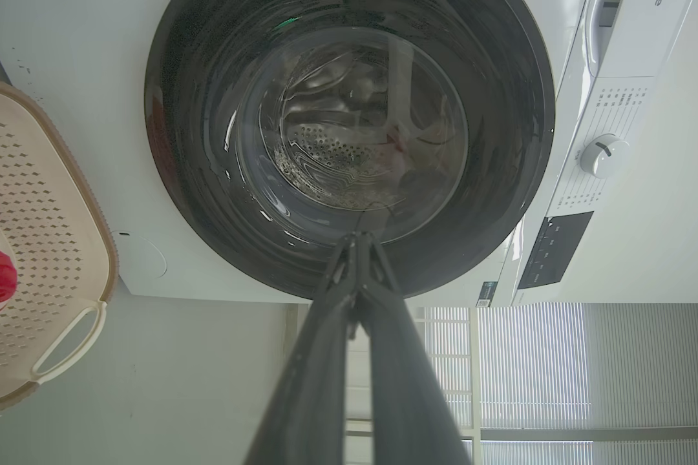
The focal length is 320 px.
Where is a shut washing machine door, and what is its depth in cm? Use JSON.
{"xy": [198, 130], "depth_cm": 39.4}
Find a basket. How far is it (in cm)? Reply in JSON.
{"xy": [44, 213], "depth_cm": 40.7}
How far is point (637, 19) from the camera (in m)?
0.341
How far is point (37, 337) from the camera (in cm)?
36.8
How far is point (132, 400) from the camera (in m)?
0.669
